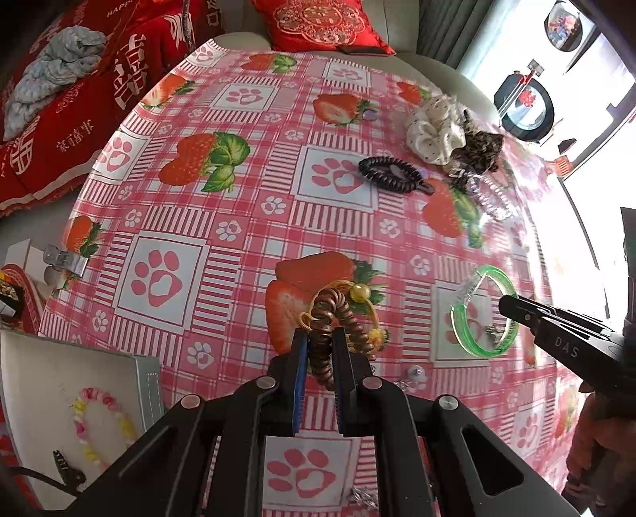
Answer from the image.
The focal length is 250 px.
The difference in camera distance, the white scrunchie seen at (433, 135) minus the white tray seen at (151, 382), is 0.112 m.
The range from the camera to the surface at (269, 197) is 0.192 m.
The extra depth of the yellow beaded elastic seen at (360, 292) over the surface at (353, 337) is 0.035 m.
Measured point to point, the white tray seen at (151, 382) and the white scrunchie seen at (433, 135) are 0.343 m apart.
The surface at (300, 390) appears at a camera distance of 0.076 m.
